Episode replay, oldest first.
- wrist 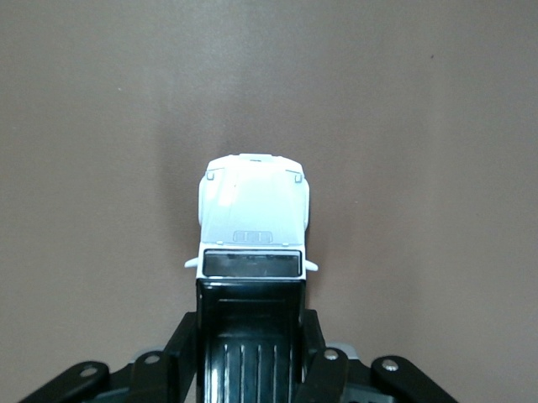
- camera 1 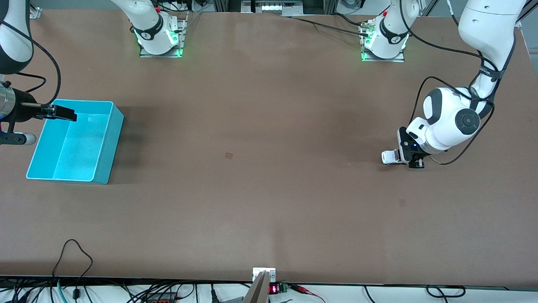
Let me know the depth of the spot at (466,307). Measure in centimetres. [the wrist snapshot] I'd say 18.4 cm.
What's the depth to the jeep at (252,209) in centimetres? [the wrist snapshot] 13.4 cm.
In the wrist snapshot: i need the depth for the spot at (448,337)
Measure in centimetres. Looks like 18.5 cm.
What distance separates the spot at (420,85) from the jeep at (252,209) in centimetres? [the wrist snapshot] Roughly 11.6 cm.
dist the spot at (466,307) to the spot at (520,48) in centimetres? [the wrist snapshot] Straight line: 14.4 cm.
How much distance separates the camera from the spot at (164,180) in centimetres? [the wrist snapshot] Close to 17.3 cm.
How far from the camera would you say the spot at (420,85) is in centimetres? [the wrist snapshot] Approximately 17.3 cm.
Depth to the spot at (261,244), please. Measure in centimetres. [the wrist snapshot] I'd estimate 13.2 cm.
